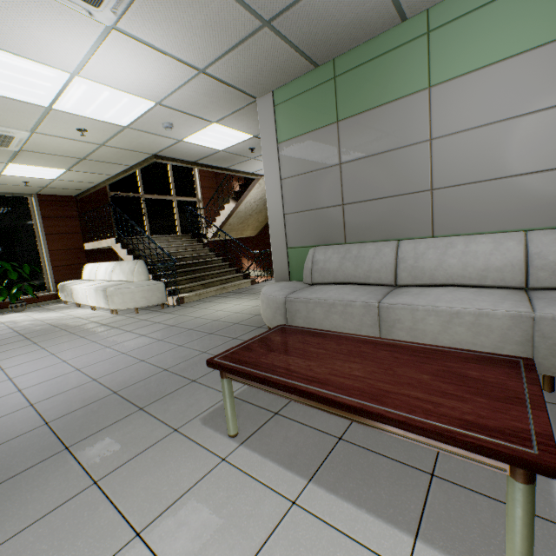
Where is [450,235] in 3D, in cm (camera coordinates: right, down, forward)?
(179, -44, 288)

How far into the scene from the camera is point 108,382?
109 inches

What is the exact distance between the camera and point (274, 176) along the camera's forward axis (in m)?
4.07

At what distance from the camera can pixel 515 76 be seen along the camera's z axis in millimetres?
2400

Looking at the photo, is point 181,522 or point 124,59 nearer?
point 181,522

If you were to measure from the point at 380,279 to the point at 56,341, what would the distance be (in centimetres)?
491

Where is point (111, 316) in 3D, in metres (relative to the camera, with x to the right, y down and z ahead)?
(-3.49, 0.81, 5.82)

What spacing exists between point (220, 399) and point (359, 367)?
1.31 metres

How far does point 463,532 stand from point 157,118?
17.8 feet

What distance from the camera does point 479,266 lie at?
8.40ft

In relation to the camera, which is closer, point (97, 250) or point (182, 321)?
point (182, 321)

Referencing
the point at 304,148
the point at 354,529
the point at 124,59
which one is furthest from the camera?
the point at 304,148

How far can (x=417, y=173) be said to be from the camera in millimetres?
2973

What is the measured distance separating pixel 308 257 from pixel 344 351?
7.19 ft

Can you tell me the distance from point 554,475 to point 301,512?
97 cm

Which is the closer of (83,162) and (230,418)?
(230,418)

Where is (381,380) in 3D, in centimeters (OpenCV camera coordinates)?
(49, 49, 132)

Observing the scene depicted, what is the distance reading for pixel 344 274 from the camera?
11.1 feet

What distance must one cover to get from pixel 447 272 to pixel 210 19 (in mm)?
3245

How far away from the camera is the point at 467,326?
2146 mm

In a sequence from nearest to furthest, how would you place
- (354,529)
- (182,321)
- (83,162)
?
(354,529)
(182,321)
(83,162)

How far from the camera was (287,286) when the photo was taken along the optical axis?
3635mm

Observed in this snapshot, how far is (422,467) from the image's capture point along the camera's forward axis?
1440 millimetres
